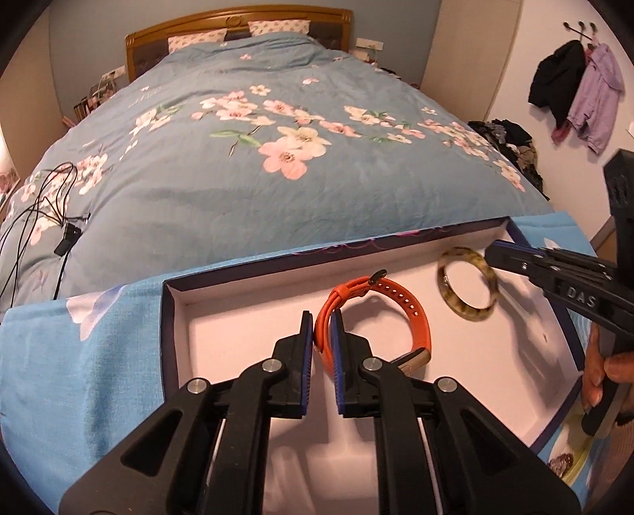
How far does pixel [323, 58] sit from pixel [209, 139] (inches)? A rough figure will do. 52
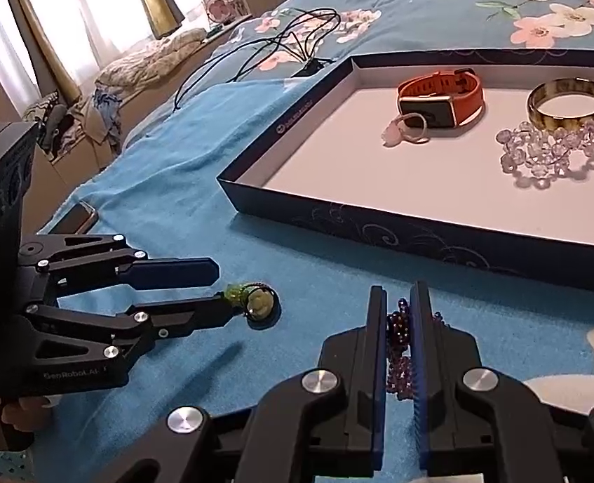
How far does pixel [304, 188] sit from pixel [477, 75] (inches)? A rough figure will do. 7
